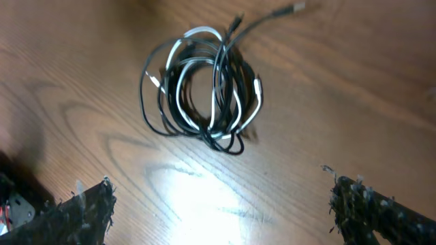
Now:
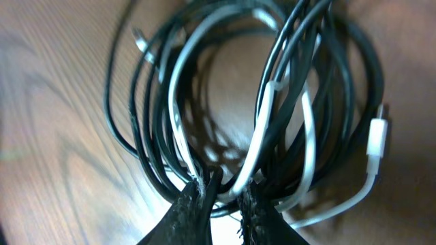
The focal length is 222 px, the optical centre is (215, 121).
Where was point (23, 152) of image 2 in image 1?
[70, 153]
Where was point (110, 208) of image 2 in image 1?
[146, 160]
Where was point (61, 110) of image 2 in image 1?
[97, 118]
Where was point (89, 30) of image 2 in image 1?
[109, 68]
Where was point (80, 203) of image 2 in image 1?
[125, 166]
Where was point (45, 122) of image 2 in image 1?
[85, 129]
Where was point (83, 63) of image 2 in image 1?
[108, 87]
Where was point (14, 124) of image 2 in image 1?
[56, 138]
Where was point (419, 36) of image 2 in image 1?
[259, 52]
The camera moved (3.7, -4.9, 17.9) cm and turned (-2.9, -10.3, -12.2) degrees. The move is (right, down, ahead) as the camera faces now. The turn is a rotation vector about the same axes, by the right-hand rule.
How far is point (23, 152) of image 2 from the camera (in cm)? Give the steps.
Match in image 1: (70, 153)
Lens distortion: small
With the camera's turn undone = (70, 153) rotated by (2.9, 10.3, 12.2) degrees = (120, 115)
Disparity in x = 120 - 23 = 97 px
Pixels from centre = 120 - 215 = -95 px
Depth = (focal length * move right - pixels from centre * move ahead) / disparity = (222 * 3.7 - (-95) * 17.9) / 97 = (821.4 - (-1700.5)) / 97 = 2521.9 / 97 = 26.0 cm
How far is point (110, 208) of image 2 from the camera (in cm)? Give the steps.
Match in image 1: (146, 160)
Lens distortion: small
With the camera's turn undone = (146, 160) rotated by (2.9, 10.3, 12.2) degrees = (183, 137)
Disparity in x = 183 - 110 = 73 px
Pixels from centre = 183 - 215 = -32 px
Depth = (focal length * move right - pixels from centre * move ahead) / disparity = (222 * 3.7 - (-32) * 17.9) / 73 = (821.4 - (-572.8)) / 73 = 1394.2 / 73 = 19.1 cm
